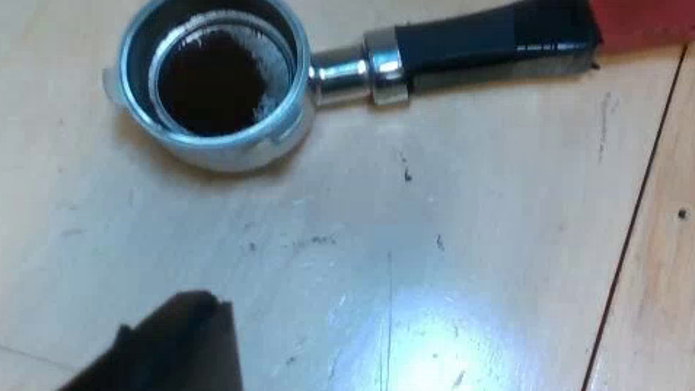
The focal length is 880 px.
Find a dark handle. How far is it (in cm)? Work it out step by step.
Pixel: (542, 35)
Opposite edges: (404, 69), (595, 24)
Span in pixels = √((595 − 404)² + (69 − 24)²) = 196 px
Real span ≈ 7.0 cm
Depth = focal length × real span / span in pixels = 880 × 7.0 / 196 = 31.4 cm
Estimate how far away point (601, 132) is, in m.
0.33
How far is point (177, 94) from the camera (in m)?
0.29
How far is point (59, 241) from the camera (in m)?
0.29
